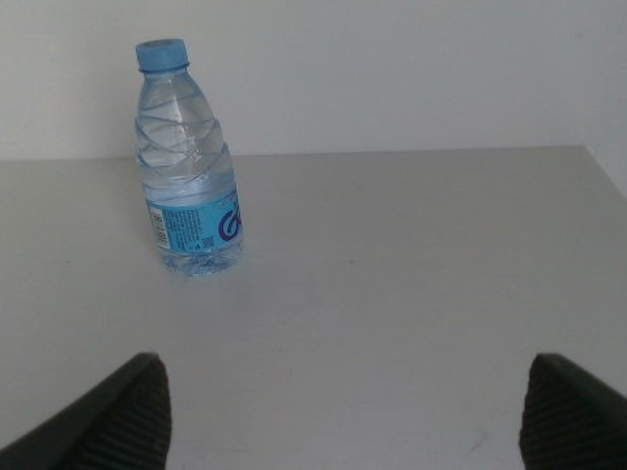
| estimated depth of point [490, 221] | 49.4 centimeters |
| point [474, 230] distance from viewpoint | 48.1 centimeters |
| range point [345, 434] to point [42, 98] | 51.7 centimeters |
| point [42, 98] distance from lens | 63.5 centimeters |
